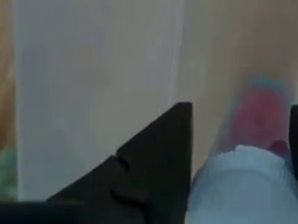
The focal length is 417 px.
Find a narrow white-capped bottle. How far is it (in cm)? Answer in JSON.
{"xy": [246, 187], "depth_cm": 8.7}
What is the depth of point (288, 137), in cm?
11.4
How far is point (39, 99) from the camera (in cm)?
16.8
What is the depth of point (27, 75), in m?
0.166
